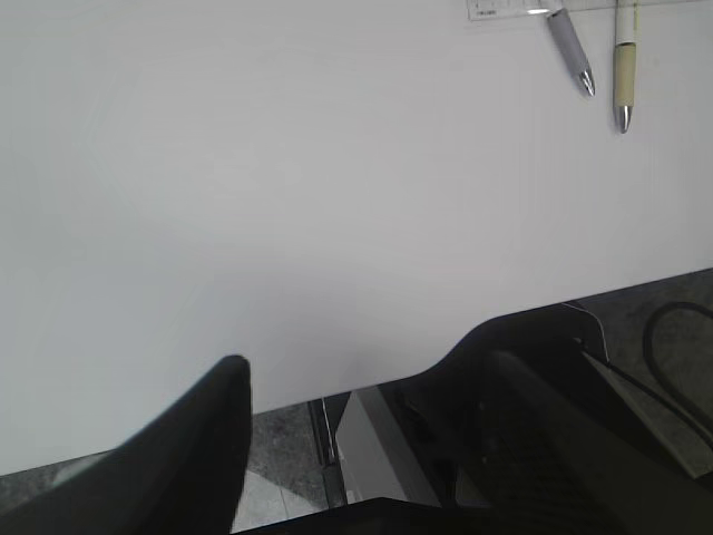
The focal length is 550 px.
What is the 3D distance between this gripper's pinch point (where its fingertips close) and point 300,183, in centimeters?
22.3

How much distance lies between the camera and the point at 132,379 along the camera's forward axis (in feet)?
1.044

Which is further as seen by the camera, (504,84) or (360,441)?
(360,441)

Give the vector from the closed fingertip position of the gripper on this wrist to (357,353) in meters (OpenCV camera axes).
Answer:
(-0.002, 0.032, 0.216)

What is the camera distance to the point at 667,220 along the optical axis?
0.363 meters

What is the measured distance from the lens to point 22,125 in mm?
309

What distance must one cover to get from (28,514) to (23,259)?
0.943ft

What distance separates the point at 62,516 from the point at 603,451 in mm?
71

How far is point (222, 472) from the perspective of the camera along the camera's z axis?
3.88 inches

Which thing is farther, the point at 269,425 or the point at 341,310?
the point at 269,425

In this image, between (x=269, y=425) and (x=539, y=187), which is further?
(x=269, y=425)

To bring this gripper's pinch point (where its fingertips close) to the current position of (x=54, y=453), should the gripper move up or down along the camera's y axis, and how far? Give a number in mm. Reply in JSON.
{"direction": "down", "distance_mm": 84}

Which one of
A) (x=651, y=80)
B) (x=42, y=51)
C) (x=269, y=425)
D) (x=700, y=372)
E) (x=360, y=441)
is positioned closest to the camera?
(x=42, y=51)

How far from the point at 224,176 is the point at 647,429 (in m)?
0.569

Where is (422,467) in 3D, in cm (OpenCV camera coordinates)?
(8.3, 27.7, 70.1)

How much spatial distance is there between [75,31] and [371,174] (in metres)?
0.185

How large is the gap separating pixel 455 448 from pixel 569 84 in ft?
1.516

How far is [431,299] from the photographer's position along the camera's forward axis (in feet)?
1.123

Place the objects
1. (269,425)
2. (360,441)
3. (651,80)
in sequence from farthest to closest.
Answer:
(269,425)
(360,441)
(651,80)

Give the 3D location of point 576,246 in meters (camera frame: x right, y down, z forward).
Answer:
(0.141, -0.002, 0.354)

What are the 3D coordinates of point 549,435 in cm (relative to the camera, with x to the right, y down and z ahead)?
(3.0, 2.9, 8.5)

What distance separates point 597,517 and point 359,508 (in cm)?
38.2

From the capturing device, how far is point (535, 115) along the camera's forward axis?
13.68 inches

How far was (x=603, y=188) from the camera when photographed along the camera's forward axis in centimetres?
35.5

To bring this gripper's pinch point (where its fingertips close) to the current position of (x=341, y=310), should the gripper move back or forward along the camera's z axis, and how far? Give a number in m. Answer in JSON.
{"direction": "forward", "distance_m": 0.214}

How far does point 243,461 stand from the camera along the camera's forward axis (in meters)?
0.113

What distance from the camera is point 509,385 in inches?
3.99
